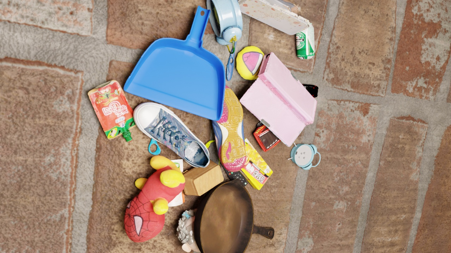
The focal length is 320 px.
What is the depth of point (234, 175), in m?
0.95
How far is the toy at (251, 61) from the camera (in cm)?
90.2
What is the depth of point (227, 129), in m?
0.83
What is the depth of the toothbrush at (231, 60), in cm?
89.0
